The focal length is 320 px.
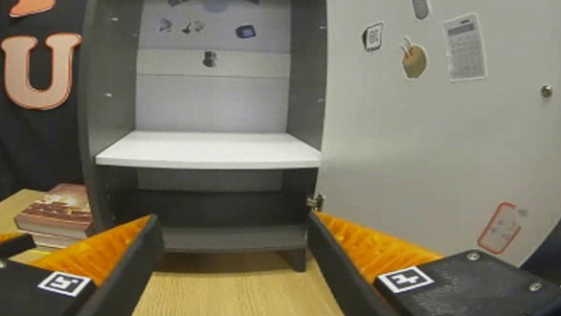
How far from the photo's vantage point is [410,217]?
0.918 ft

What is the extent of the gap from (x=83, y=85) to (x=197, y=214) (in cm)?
44.2

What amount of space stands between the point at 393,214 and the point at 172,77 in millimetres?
624

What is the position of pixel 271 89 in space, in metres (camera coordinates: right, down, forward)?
(-0.021, -0.199, 0.766)

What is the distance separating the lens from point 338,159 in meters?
0.45

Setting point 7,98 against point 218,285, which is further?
point 7,98

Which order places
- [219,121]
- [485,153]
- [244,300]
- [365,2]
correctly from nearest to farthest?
[485,153] → [365,2] → [244,300] → [219,121]

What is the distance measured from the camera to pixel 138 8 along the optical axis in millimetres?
571

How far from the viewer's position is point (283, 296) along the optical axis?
54.0cm

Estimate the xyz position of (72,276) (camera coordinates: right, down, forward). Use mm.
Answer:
(-61, 46, 73)

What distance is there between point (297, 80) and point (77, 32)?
77.1 cm

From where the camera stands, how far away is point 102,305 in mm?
71

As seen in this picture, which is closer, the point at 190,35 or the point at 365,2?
the point at 365,2

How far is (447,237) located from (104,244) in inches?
9.71

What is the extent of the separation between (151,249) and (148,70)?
674 millimetres

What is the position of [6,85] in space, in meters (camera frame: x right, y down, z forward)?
(-1.004, -0.249, 0.756)

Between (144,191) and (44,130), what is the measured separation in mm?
508

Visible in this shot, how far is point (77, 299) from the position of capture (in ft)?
0.21

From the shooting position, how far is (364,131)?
0.37 metres

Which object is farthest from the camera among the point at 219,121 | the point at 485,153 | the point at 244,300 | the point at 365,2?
the point at 219,121

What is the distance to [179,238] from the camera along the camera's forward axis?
0.59 metres

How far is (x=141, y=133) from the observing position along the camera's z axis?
26.53 inches

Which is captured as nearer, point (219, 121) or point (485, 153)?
point (485, 153)
